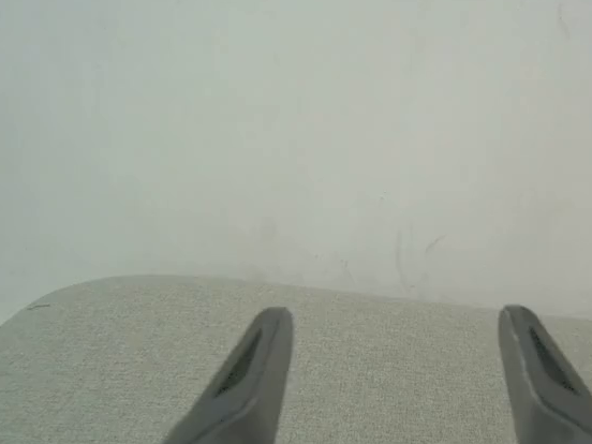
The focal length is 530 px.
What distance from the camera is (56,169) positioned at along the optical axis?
62.6 centimetres

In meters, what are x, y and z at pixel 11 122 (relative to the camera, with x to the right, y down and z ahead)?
(-0.287, -0.101, 0.613)

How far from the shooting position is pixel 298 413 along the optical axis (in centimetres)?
29.9

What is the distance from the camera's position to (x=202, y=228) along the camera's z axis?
24.31 inches

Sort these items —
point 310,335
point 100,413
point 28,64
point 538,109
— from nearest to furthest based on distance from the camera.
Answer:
1. point 100,413
2. point 310,335
3. point 538,109
4. point 28,64

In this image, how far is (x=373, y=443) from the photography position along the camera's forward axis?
272 mm

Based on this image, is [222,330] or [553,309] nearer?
[222,330]

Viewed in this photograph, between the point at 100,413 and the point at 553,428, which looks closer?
the point at 553,428

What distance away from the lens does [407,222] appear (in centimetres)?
55.7

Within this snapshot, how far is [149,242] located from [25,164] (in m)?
0.15

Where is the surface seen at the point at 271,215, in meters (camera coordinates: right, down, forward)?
(-0.025, -0.006, 0.590)

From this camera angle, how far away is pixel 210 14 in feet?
1.69

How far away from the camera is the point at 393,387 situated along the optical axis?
0.32 meters

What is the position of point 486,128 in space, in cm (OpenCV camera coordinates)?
(18.3, -9.2, 49.4)

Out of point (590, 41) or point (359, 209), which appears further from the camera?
point (359, 209)

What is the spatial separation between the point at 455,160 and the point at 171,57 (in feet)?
0.95

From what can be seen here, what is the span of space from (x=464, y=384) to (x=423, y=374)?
1.10 inches

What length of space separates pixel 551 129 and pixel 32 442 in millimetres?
468

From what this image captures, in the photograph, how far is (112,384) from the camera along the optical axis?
0.34m

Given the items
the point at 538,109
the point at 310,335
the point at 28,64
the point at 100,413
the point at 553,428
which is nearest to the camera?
the point at 553,428

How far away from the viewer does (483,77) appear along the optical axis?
47.6cm

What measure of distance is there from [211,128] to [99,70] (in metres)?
0.12

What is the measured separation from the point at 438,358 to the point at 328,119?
276 mm
